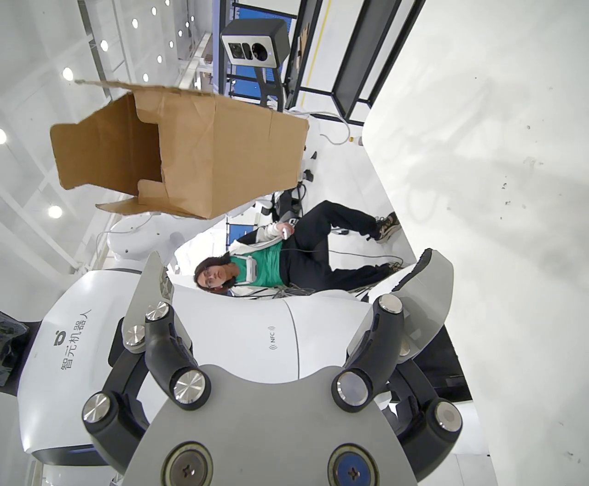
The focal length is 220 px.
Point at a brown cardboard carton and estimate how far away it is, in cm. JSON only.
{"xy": [197, 154], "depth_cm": 14.3}
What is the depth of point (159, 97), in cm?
13.1
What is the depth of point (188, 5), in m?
4.401
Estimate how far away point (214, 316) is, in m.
0.376
